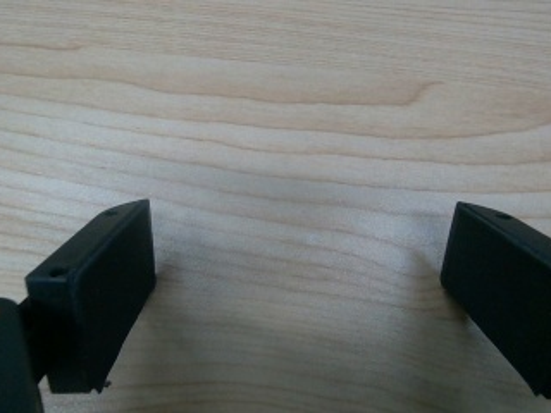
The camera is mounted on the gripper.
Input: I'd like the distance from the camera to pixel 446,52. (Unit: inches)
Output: 5.9
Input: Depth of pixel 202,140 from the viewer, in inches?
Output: 5.2
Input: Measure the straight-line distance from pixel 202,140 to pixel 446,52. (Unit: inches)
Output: 4.0
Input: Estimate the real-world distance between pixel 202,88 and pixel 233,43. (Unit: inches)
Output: 1.0
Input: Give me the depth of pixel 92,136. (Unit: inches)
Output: 5.2
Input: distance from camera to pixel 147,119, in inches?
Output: 5.3
